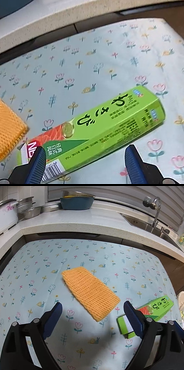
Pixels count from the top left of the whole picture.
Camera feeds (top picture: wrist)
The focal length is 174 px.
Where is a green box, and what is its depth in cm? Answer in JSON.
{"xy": [98, 127], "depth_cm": 16.4}
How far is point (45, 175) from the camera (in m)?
0.164
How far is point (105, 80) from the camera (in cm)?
24.4
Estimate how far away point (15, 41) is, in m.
0.402
